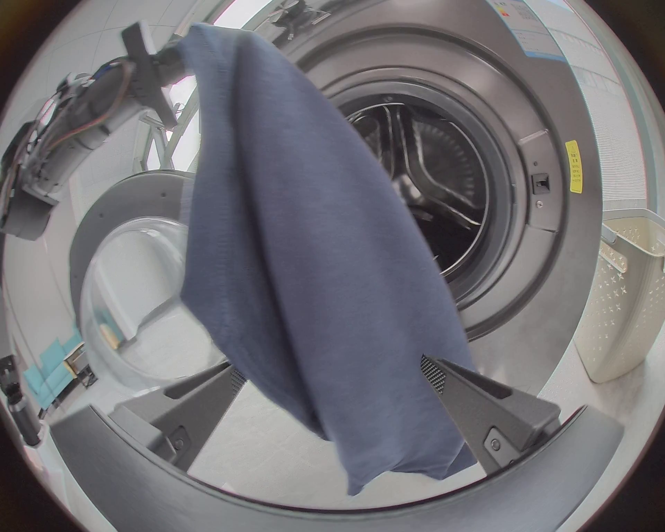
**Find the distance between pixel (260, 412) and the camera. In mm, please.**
465 millimeters

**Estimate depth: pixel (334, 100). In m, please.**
0.174 meters

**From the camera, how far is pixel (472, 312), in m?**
0.207 meters

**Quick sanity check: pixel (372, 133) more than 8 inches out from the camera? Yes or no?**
Yes

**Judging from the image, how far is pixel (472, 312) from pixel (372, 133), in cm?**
47.0 centimeters

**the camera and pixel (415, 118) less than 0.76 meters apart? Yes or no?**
Yes

